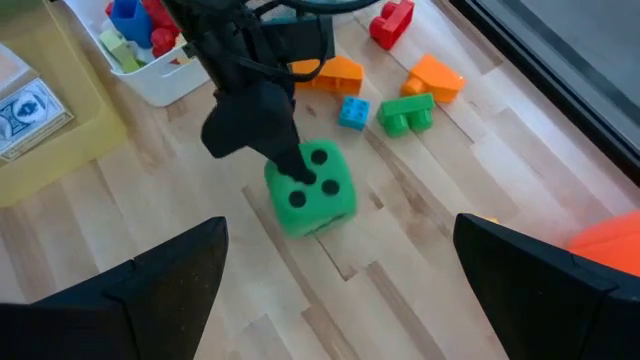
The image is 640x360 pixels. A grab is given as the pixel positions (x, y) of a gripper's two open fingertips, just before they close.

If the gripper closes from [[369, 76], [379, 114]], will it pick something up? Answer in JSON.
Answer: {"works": false, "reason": "finger_hits_object"}

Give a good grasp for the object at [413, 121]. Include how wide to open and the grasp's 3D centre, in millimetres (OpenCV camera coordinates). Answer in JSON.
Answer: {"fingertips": [[374, 105], [434, 130]], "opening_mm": 82, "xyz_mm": [108, -75, 410]}

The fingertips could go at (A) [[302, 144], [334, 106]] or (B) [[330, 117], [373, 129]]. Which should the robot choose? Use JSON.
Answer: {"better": "B", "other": "misses"}

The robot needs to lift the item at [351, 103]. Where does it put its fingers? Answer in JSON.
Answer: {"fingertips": [[341, 136], [366, 98]]}

